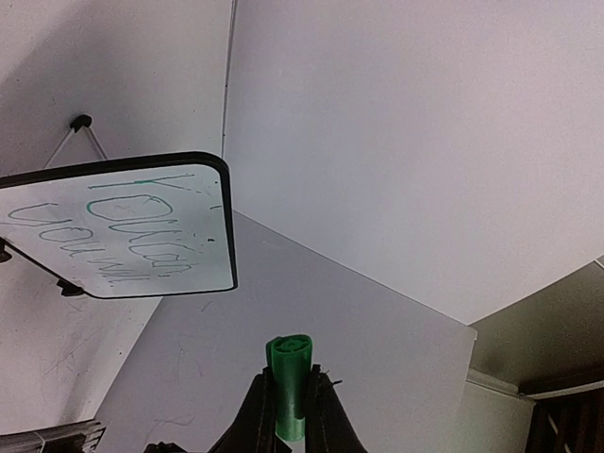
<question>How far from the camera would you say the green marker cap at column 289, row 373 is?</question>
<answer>85 millimetres</answer>
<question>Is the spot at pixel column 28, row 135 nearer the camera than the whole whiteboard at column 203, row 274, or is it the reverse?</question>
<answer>the spot at pixel column 28, row 135</answer>
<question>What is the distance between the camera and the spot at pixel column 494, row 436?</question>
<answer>1232 millimetres</answer>
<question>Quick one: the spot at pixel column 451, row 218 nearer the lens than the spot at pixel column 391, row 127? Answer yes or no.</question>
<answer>no</answer>
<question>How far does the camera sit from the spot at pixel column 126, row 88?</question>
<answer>313 millimetres</answer>
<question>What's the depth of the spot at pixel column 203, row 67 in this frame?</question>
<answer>454 millimetres</answer>
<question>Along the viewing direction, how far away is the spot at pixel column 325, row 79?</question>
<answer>519 millimetres</answer>
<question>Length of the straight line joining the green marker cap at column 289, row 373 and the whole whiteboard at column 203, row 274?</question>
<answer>291 millimetres</answer>
